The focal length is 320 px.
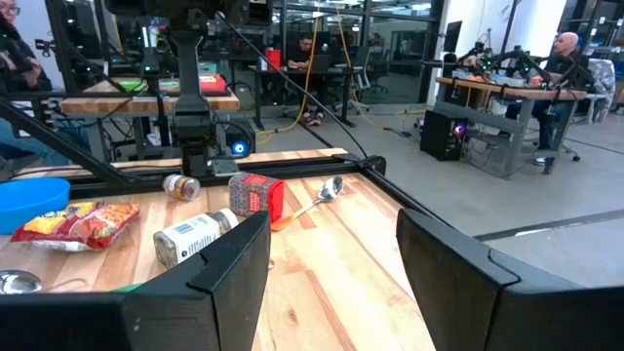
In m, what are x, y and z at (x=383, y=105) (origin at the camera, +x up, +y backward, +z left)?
(1.182, -5.535, -1.271)

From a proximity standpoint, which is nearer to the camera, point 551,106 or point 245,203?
point 245,203

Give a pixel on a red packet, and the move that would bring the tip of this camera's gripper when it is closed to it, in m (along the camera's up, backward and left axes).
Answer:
(257,195), offset (-0.017, -0.405, 0.096)

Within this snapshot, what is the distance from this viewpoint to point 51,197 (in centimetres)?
51.6

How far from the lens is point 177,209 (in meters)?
0.557

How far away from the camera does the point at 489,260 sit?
6.8 centimetres

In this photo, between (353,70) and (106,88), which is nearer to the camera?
(106,88)

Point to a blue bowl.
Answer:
(30, 199)

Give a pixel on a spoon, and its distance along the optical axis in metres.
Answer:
(320, 195), 0.614 metres

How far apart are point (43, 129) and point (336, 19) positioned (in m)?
4.502

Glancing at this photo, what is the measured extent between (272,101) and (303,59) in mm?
993

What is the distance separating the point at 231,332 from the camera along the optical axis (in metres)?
0.069

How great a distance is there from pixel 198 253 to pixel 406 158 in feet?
11.931

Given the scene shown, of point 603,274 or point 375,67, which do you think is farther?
point 375,67

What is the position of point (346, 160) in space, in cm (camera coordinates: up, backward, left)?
(3.2, -77.7, -8.7)

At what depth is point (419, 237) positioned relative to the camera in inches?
3.48

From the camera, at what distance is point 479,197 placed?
2678mm

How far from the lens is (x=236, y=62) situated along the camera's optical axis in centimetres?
463.0

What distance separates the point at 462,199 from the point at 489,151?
3.694ft

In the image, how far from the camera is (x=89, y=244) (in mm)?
410

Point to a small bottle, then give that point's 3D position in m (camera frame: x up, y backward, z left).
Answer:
(194, 237), at (-0.084, -0.416, 0.153)
